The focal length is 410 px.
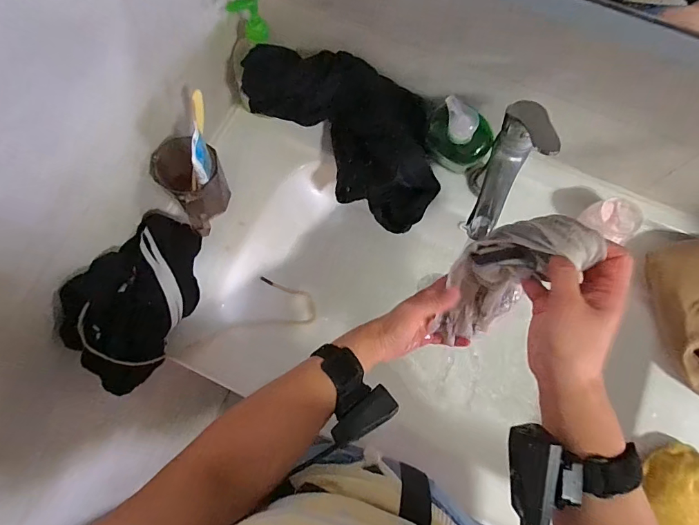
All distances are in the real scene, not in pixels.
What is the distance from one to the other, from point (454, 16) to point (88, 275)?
51.7cm

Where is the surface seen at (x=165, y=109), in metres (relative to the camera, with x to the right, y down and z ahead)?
(-0.221, -0.184, 0.486)

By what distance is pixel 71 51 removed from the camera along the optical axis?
0.35 meters

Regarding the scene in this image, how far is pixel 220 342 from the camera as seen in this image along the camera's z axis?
1.792 ft

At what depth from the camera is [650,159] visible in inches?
20.04

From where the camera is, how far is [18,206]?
36.7cm

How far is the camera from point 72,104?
0.37 metres

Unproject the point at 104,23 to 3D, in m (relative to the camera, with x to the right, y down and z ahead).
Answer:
(-0.225, -0.219, 0.372)

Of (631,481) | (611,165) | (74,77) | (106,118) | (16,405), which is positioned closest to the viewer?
(631,481)

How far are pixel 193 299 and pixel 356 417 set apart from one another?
0.849 feet

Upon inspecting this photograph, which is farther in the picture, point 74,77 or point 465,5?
point 465,5

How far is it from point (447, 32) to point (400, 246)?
0.32 meters

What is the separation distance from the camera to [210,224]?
55.9cm

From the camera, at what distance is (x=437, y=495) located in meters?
0.41

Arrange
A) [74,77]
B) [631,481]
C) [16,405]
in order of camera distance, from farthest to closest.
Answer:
[16,405]
[74,77]
[631,481]

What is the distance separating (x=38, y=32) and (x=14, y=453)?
0.46 meters

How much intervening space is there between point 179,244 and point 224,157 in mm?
158

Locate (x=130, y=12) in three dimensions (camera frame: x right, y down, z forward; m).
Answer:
(-0.212, -0.241, 0.391)

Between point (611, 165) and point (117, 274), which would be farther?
point (611, 165)

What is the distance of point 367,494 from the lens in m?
0.37

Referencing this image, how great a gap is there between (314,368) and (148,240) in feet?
0.90

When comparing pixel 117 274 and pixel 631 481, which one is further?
pixel 117 274

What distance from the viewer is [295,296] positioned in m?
0.64
